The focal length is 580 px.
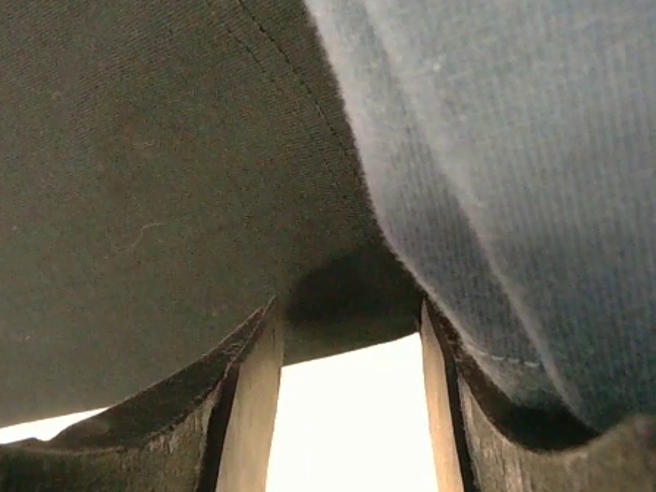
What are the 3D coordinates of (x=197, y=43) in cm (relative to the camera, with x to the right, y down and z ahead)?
(-3.0, -4.6, 13.4)

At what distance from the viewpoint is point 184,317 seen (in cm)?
17.8

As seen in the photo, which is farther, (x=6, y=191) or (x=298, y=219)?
(x=6, y=191)

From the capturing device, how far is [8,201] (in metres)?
0.178

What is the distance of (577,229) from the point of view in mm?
43

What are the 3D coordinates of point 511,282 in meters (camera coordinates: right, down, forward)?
(0.016, 0.003, 0.049)

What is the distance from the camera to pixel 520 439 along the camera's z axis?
2.48 inches

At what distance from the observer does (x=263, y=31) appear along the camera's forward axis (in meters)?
0.127

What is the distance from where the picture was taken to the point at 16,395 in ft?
0.734

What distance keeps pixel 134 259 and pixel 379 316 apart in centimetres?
7.4

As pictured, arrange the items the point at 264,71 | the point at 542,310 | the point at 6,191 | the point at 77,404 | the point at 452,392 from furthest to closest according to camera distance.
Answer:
the point at 77,404
the point at 6,191
the point at 264,71
the point at 452,392
the point at 542,310

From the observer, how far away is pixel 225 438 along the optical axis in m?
0.095

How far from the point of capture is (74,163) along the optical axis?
162mm

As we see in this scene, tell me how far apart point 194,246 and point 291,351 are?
41 millimetres

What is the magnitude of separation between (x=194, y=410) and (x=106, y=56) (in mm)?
96

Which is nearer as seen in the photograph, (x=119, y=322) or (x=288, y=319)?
(x=288, y=319)

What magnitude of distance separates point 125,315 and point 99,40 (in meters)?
0.084

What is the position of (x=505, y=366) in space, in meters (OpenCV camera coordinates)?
(0.020, 0.014, 0.064)

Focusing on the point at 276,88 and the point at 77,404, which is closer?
the point at 276,88

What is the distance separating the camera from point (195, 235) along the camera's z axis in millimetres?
161

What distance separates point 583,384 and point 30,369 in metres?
0.210

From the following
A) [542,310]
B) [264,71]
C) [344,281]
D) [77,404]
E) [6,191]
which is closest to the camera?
[542,310]

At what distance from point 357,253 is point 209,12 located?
6.6 cm
